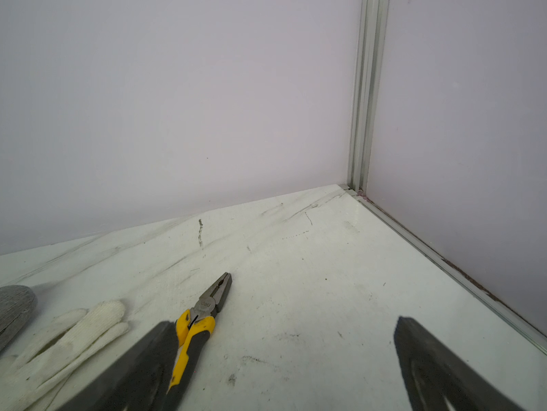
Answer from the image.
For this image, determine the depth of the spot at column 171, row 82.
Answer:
The camera is 0.344 metres from the spot at column 171, row 82.
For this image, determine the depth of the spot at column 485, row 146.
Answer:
The camera is 0.258 metres from the spot at column 485, row 146.
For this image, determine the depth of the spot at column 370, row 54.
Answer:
The camera is 0.379 metres from the spot at column 370, row 54.
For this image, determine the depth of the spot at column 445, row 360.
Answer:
The camera is 0.068 metres from the spot at column 445, row 360.
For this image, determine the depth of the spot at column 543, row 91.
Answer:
The camera is 0.203 metres from the spot at column 543, row 91.
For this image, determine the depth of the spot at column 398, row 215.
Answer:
The camera is 0.414 metres from the spot at column 398, row 215.
